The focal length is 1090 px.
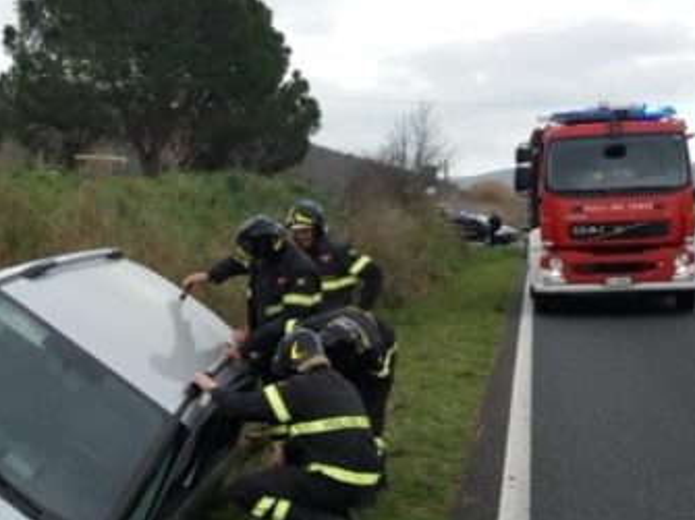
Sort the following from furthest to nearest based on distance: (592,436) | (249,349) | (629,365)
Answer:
(629,365) → (592,436) → (249,349)

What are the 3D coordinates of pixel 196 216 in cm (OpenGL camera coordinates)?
(-246, 71, -1761)

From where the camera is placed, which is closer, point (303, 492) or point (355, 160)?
point (303, 492)

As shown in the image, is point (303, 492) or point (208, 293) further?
point (208, 293)

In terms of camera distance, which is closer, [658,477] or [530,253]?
[658,477]

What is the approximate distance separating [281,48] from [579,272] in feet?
70.6

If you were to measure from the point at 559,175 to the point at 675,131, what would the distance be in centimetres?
165

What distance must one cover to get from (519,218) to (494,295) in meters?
34.3

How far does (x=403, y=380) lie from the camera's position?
10.3 m

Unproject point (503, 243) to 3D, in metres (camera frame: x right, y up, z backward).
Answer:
(5.03, 0.52, -37.19)

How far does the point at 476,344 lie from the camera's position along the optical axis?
41.9 feet

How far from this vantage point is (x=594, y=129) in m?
15.8

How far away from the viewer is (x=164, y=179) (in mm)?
19588

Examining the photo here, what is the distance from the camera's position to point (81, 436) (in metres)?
4.76

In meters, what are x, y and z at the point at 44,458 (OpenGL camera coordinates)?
(-1.31, -0.86, -4.57)

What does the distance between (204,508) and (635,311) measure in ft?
37.6

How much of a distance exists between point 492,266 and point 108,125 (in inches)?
491

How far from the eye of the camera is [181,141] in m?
31.4

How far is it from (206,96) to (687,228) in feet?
67.2

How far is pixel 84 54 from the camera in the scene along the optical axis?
106 ft

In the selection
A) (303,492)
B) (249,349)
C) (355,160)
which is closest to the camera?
(303,492)

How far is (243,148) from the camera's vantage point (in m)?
33.8

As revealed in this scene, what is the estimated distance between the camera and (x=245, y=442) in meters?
7.68
